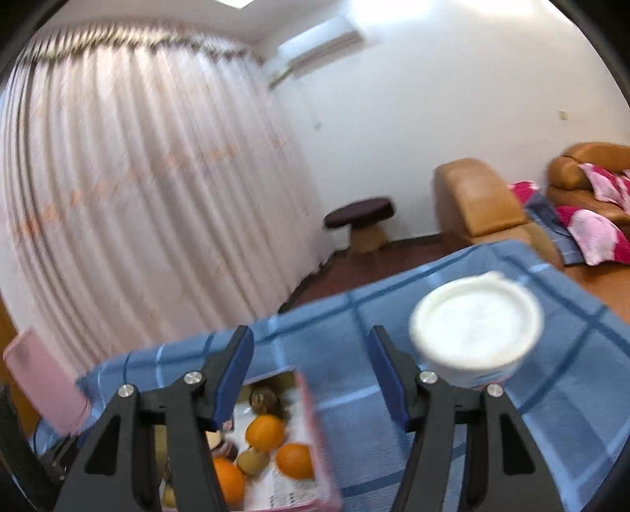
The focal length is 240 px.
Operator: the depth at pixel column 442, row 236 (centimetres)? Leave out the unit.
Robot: 177.9
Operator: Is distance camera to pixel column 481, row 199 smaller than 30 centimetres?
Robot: no
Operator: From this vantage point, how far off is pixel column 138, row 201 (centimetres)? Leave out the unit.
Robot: 97.9
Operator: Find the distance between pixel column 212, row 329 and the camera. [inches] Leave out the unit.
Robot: 53.2
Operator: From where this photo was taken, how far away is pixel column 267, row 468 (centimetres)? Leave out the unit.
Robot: 16.7
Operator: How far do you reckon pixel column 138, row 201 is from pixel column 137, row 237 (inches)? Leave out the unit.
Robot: 7.4
